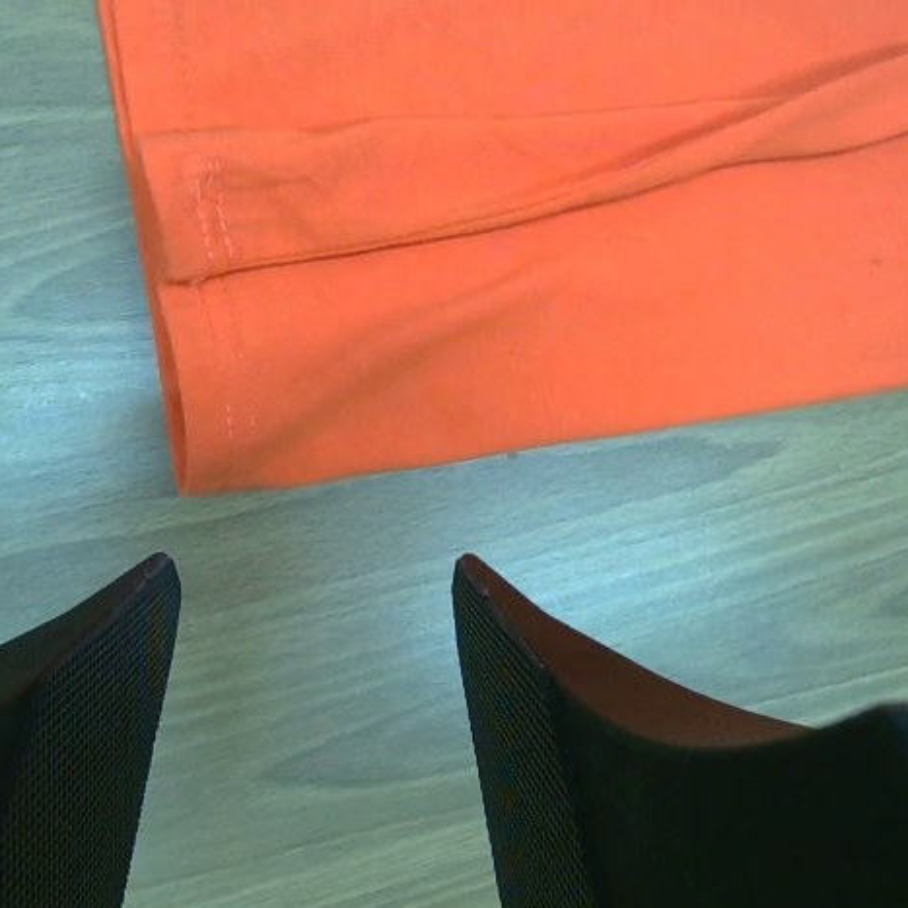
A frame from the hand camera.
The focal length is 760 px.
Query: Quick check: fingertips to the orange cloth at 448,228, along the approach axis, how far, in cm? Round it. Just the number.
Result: 11
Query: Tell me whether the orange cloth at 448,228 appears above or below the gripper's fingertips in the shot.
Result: above
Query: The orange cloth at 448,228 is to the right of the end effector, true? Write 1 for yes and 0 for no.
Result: 1
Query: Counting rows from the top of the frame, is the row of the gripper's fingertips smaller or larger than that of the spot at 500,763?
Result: smaller
